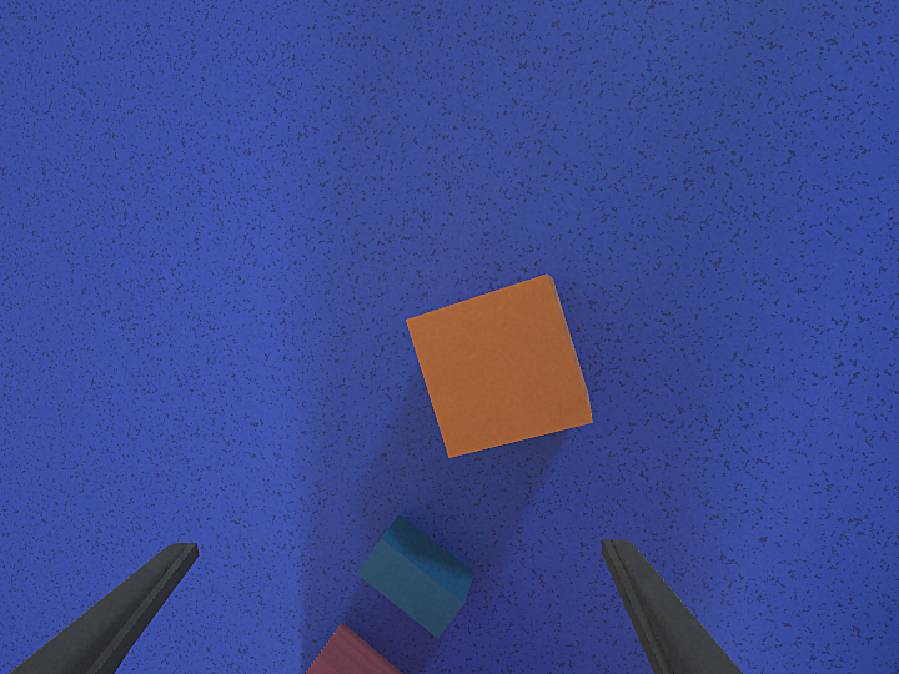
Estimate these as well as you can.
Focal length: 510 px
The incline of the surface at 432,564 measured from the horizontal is 90 deg.
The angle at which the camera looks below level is 76 deg.
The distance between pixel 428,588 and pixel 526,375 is 3.5 inches.
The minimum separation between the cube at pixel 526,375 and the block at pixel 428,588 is 1.9 inches.
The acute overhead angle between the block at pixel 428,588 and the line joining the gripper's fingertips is 34 deg.
